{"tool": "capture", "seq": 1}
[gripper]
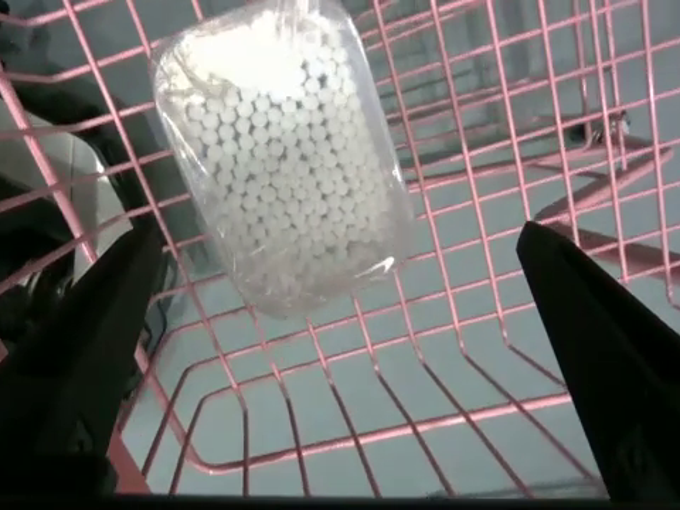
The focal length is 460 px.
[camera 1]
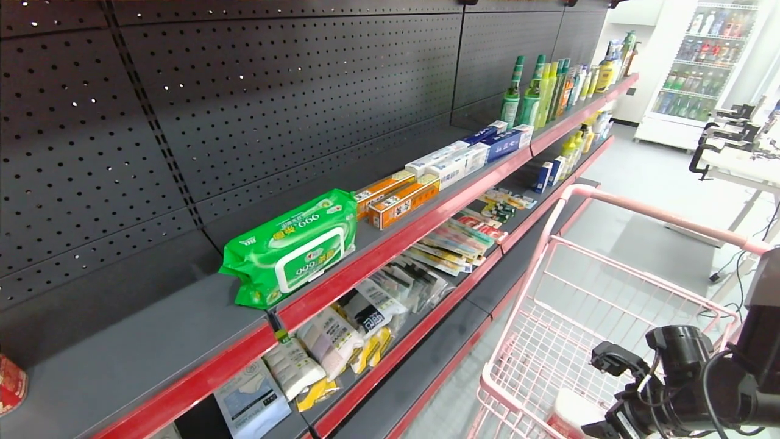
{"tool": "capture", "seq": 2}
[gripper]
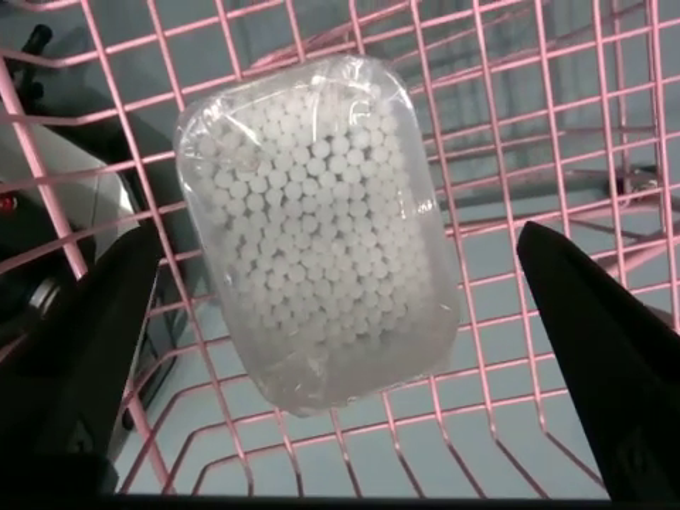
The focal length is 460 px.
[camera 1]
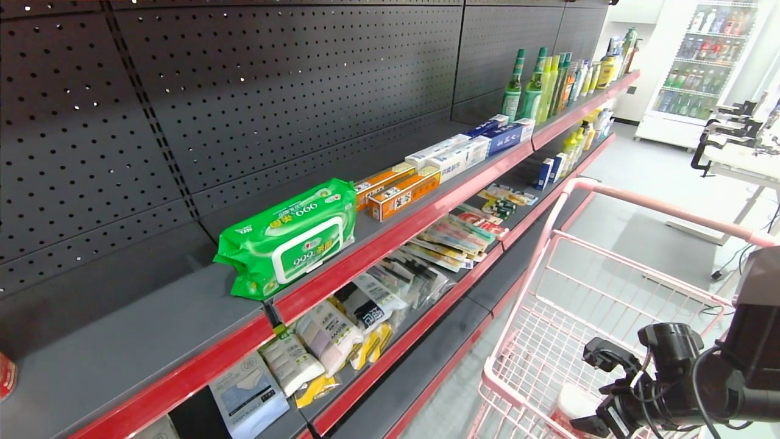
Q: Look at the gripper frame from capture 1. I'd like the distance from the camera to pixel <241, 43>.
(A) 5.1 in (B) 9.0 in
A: A
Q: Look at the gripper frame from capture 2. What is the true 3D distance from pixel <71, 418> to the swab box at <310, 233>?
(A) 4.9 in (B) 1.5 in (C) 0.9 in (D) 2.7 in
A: D
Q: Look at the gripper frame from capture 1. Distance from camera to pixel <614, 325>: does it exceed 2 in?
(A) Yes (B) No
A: A
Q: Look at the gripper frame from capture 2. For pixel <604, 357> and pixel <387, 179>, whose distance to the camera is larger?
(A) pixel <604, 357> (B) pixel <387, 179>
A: B
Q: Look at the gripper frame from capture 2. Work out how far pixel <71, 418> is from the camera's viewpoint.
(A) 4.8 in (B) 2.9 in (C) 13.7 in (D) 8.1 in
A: B
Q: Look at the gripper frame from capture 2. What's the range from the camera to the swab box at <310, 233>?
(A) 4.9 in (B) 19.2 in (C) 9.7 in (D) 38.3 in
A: A
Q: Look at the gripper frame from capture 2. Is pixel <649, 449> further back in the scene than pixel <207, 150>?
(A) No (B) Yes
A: A
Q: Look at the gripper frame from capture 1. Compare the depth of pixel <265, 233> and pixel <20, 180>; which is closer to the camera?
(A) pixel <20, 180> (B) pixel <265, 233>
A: B
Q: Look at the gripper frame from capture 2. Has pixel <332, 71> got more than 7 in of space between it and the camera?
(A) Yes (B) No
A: B
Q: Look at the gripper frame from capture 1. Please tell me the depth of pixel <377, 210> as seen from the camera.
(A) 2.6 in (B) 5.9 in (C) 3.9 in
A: B
